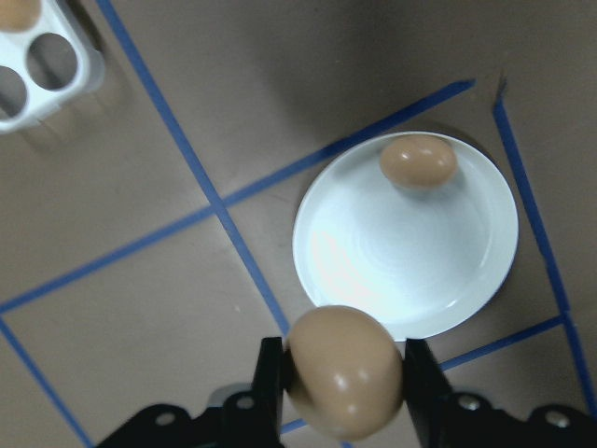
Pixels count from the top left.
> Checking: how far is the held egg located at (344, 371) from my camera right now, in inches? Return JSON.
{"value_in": 5.4}
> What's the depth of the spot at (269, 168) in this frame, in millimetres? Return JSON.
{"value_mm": 346}
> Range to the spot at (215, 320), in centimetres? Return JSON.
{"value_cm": 38.6}
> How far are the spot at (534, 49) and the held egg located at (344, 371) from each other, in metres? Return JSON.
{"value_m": 0.301}
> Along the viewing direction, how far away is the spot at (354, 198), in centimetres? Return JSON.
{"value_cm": 34.8}
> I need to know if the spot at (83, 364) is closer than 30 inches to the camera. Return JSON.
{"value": true}
